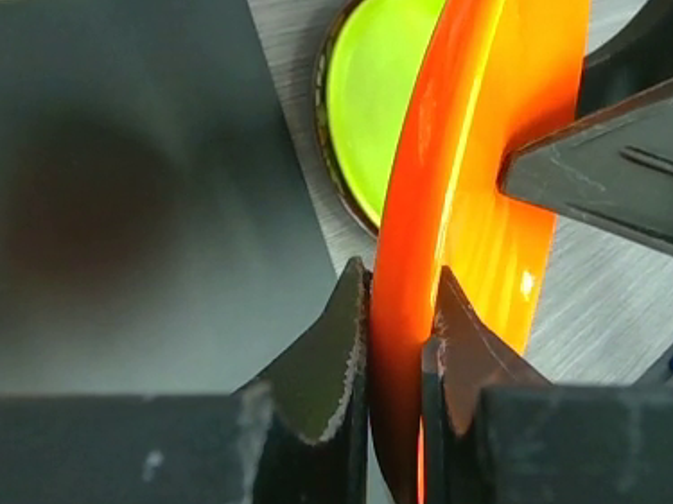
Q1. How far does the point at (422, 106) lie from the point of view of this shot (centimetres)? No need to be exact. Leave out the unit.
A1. 10

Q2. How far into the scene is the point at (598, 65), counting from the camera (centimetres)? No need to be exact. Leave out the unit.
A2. 23

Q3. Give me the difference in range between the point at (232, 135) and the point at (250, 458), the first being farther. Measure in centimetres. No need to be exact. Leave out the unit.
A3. 29

